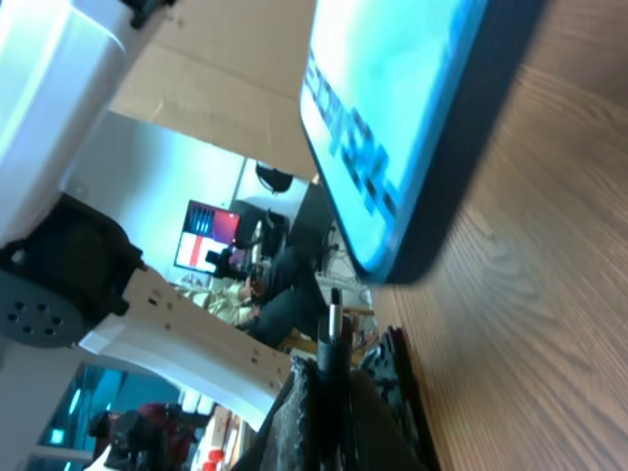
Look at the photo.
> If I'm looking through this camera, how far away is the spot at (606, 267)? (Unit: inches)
Somewhere near 11.7 in.
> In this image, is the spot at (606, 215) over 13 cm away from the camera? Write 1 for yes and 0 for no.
1
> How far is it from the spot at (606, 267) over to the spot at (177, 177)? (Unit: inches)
I'd say 132.5 in.
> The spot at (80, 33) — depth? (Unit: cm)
Somewhere near 21.0 cm.
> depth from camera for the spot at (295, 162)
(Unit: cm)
The spot at (295, 162) sits about 85.0 cm away.
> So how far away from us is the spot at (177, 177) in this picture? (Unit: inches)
132.8 in or so.
